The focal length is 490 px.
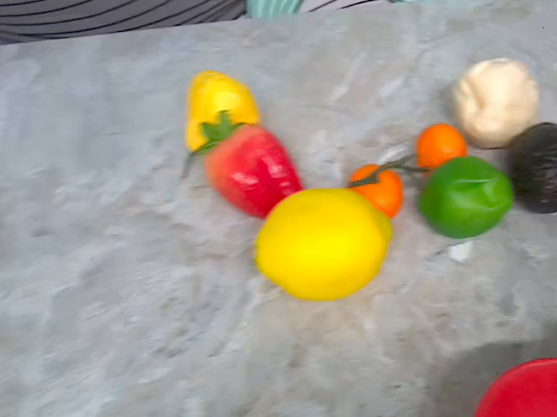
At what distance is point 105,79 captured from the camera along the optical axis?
20.86 inches

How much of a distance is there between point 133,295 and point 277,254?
118 mm

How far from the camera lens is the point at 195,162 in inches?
17.54

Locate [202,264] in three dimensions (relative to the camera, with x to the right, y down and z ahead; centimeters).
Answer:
(-5.0, 4.0, 38.0)

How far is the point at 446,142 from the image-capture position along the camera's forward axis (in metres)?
0.358

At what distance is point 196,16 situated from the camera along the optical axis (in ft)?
1.949

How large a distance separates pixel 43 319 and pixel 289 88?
0.264 m

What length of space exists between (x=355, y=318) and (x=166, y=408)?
12.7 cm

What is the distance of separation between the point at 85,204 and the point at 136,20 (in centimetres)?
23.9

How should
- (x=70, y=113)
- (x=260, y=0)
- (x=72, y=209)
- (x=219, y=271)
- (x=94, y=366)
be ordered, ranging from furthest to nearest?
(x=260, y=0), (x=70, y=113), (x=72, y=209), (x=219, y=271), (x=94, y=366)

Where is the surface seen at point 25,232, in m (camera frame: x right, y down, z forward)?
(-0.179, 0.021, 0.428)

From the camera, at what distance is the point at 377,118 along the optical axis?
1.458 ft

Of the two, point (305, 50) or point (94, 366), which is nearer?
point (94, 366)

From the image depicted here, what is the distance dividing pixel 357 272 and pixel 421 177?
0.400ft

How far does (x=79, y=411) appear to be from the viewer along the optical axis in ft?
1.075

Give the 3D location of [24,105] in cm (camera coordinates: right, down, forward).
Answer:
(-21.1, -7.8, 52.3)

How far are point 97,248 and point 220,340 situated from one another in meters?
0.124

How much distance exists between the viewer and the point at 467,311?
31.3 cm

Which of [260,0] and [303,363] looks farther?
[260,0]

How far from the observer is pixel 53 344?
0.362m

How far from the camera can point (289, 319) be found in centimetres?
33.8

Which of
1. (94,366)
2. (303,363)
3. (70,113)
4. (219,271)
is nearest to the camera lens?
(303,363)

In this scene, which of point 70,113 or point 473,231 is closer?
point 473,231
